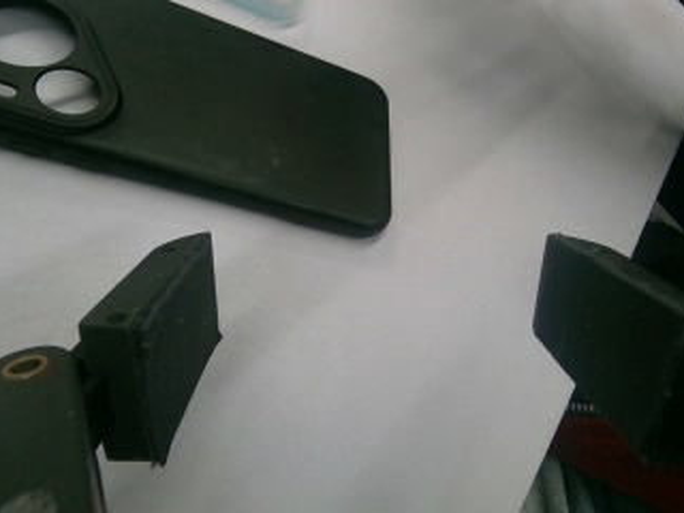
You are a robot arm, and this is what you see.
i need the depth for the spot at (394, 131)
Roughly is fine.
21 cm

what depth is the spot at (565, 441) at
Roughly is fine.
21 cm

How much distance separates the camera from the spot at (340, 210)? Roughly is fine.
17 cm

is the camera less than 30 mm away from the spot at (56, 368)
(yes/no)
no

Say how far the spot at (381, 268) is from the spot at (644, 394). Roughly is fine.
11 cm

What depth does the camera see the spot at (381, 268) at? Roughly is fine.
18 cm

